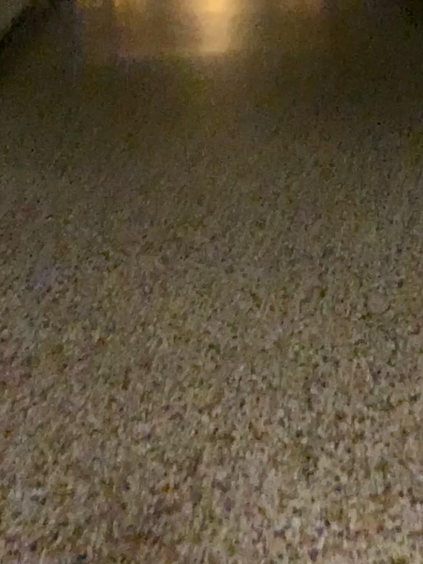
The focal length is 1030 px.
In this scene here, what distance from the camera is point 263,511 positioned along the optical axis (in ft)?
7.10

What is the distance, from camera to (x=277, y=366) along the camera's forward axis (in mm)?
2694

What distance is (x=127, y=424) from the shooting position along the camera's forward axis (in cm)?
249

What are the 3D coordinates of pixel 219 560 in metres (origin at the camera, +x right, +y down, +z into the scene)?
(0.02, 0.54, 2.04)

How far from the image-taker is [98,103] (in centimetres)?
489

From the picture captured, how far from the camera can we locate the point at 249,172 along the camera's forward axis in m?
3.98

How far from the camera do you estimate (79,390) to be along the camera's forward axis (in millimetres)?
2636

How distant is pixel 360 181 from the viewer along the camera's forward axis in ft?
12.6

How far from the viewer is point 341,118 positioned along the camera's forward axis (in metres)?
4.52

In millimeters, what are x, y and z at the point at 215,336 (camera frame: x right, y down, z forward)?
(11, 150, 2850)

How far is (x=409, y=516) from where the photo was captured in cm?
212

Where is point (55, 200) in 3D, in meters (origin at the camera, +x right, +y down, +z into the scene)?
(-0.57, -0.30, 3.79)
